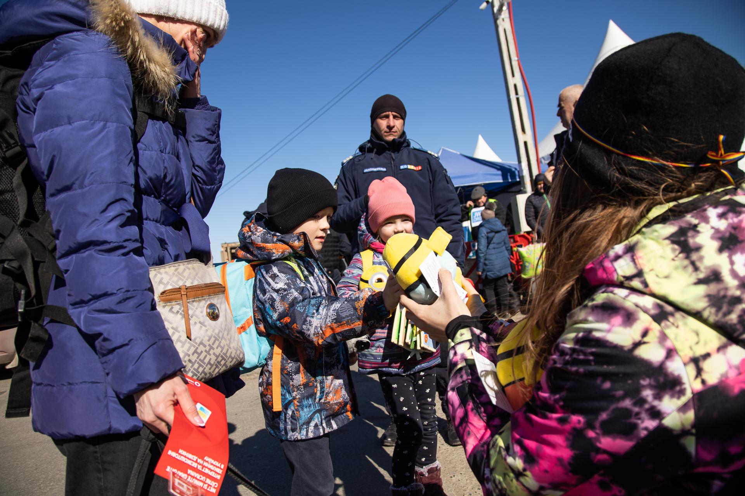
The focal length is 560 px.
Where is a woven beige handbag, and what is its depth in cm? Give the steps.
Location: (197, 317)
Endpoints: (174, 262), (221, 372)
Apparent size = √((221 - 174)² + (372 - 262)²) = 120 px
True size ≈ 25.3 cm
Distance from the camera = focal length · true size / apparent size = 560 · 25.3 / 120 = 118.1 cm
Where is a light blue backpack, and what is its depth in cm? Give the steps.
Location: (244, 309)
Endpoints: (238, 258), (256, 367)
Apparent size = √((256 - 238)² + (367 - 258)²) = 110 px
True size ≈ 28.5 cm
Distance from the camera = focal length · true size / apparent size = 560 · 28.5 / 110 = 145.1 cm
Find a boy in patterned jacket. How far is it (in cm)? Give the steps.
Location: (306, 325)
Endpoints: (295, 170), (319, 495)
Apparent size = √((319 - 295)² + (495 - 170)²) = 326 px
True size ≈ 87.7 cm
Distance from the camera = focal length · true size / apparent size = 560 · 87.7 / 326 = 150.7 cm
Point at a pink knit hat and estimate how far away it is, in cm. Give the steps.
Location: (387, 202)
Endpoints: (367, 221), (403, 186)
Apparent size = √((403 - 367)² + (221 - 186)²) = 50 px
True size ≈ 18.7 cm
Distance from the camera = focal length · true size / apparent size = 560 · 18.7 / 50 = 209.4 cm
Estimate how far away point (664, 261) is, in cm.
79.6
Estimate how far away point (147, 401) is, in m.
1.060
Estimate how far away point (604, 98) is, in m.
0.889
